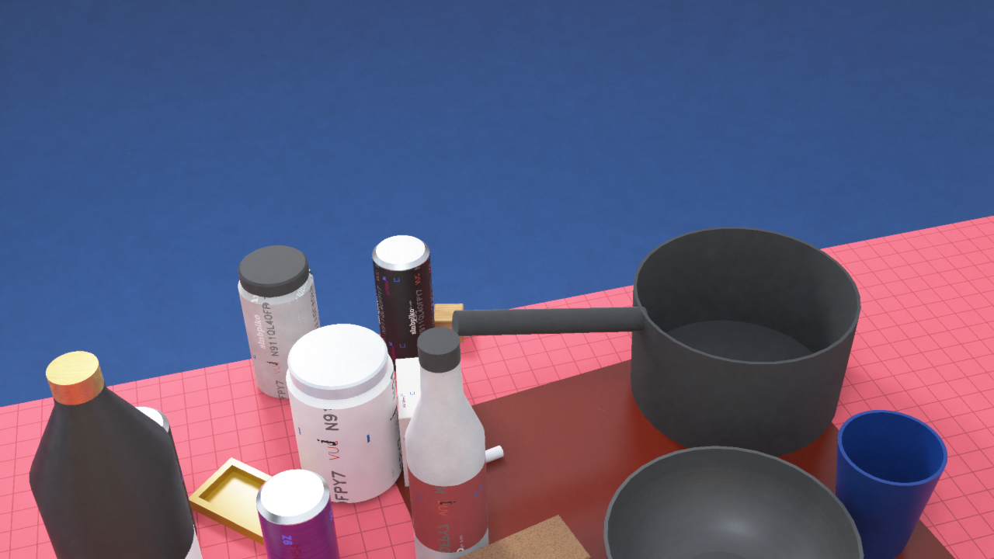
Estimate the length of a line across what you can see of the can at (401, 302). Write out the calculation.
Actual span ≈ 5.1 cm
Edge pixels: (378, 305), (432, 300)
Span in the image = √((432 - 378)² + (305 - 300)²) = 54 px
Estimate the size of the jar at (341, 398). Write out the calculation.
Actual span ≈ 15.3 cm
Edge pixels: (334, 324), (352, 502)
Span in the image = √((352 - 334)² + (502 - 324)²) = 179 px
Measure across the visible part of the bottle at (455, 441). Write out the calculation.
Actual span ≈ 5.8 cm
Edge pixels: (405, 445), (484, 440)
Span in the image = √((484 - 405)² + (445 - 440)²) = 79 px
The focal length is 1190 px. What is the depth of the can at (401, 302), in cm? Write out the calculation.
Depth = focal length · actual span / span in the image = 1190 · 5.1 / 54 = 112.4 cm
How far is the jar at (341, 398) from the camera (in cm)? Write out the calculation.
Depth = focal length · actual span / span in the image = 1190 · 15.3 / 179 = 101.7 cm
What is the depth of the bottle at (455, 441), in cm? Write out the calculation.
Depth = focal length · actual span / span in the image = 1190 · 5.8 / 79 = 87.4 cm
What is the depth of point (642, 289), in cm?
111.5
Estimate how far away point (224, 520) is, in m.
1.003
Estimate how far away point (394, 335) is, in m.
1.124
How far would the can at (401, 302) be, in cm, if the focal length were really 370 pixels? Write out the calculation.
Depth = focal length · actual span / span in the image = 370 · 5.1 / 54 = 34.9 cm
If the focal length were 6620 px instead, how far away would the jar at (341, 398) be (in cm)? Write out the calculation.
Depth = focal length · actual span / span in the image = 6620 · 15.3 / 179 = 565.8 cm
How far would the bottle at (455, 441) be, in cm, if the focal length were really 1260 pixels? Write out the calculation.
Depth = focal length · actual span / span in the image = 1260 · 5.8 / 79 = 92.5 cm
